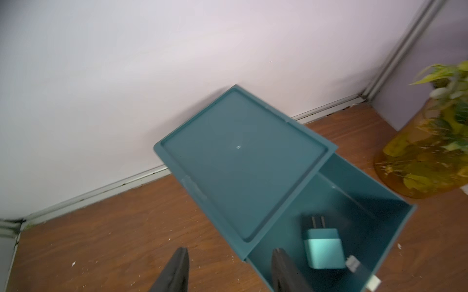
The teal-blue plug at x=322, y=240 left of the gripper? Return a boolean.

False

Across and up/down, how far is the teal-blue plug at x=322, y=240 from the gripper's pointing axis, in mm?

123 mm to the right; 116 mm down.

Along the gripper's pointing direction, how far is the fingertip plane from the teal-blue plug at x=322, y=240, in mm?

About 88 mm.

